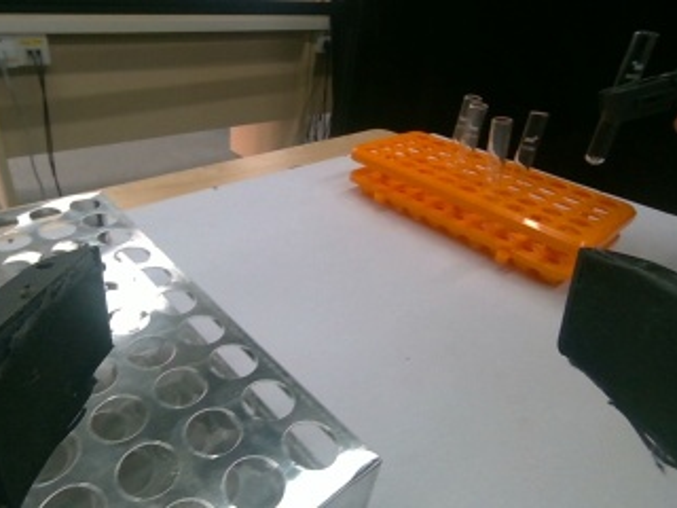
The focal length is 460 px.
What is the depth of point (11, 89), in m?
1.331
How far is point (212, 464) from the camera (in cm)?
14.6
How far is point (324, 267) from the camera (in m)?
0.379
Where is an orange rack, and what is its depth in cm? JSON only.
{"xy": [517, 212], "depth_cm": 38.0}
